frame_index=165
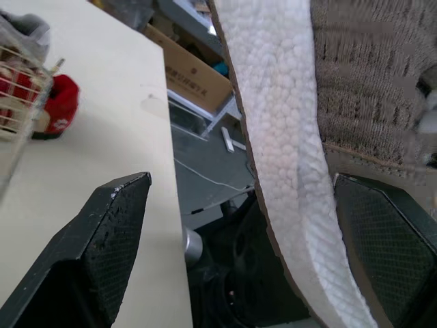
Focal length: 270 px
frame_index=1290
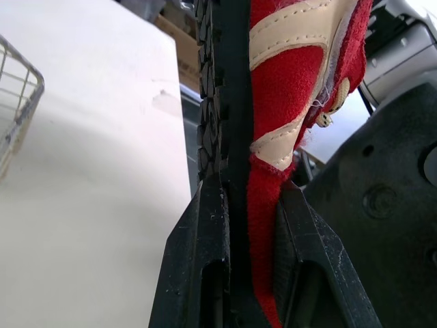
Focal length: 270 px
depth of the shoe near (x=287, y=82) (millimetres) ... 72
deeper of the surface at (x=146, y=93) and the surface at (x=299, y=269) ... surface at (x=146, y=93)
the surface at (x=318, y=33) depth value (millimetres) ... 71
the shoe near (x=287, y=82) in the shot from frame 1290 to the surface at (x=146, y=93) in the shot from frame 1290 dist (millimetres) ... 396
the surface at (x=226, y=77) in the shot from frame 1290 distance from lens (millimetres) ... 83
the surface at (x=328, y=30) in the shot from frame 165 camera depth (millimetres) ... 96
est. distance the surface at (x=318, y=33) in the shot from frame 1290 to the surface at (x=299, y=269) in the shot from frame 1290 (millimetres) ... 60
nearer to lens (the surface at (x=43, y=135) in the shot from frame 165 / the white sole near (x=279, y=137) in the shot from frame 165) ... white sole near (x=279, y=137) in the shot from frame 165
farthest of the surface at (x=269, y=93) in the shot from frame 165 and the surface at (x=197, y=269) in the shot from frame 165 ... surface at (x=197, y=269) in the shot from frame 165
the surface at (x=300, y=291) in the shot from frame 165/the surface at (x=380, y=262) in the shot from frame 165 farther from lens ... surface at (x=300, y=291) in the shot from frame 165
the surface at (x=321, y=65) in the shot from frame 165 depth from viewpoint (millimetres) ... 98
